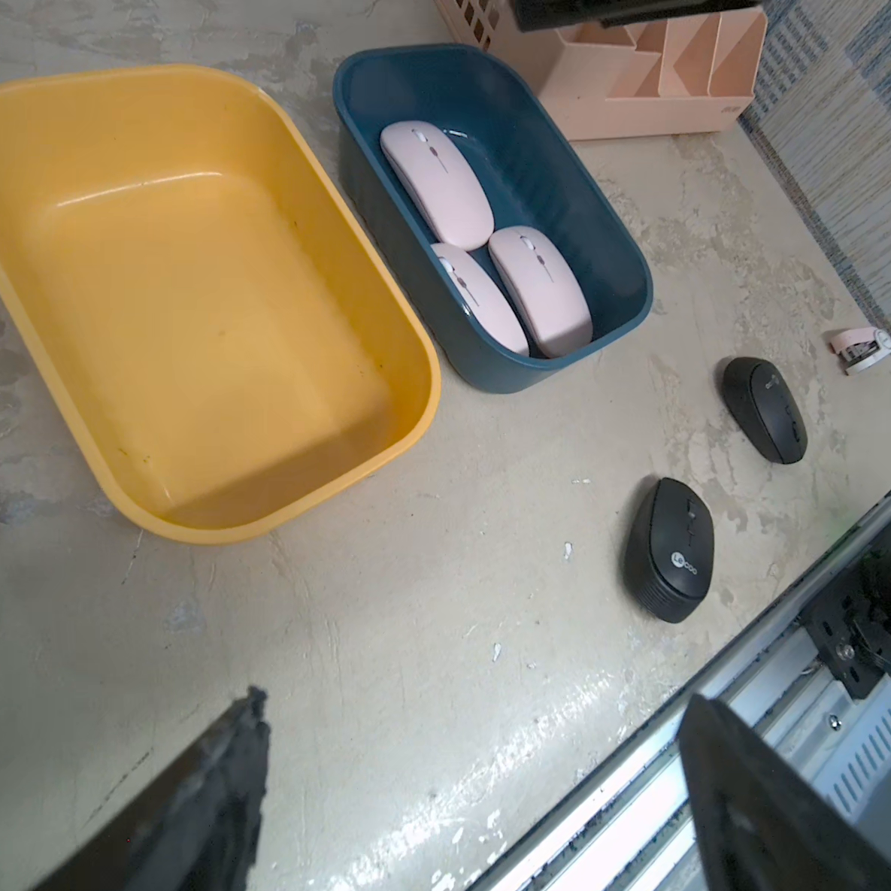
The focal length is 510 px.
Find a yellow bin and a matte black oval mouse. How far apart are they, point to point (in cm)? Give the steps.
Yellow bin: at (235, 359), depth ≈ 29.5 cm
Matte black oval mouse: at (671, 534), depth ≈ 34.4 cm
Gap across the image ≈ 29.1 cm
Depth gap = 34.4 − 29.5 = 4.9 cm
Total distance = √(gap across the image² + depth gap²) = √(29.1² + 4.9²) = 29.5 cm
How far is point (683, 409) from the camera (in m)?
0.421
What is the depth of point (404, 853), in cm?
24.8
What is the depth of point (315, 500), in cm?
22.5
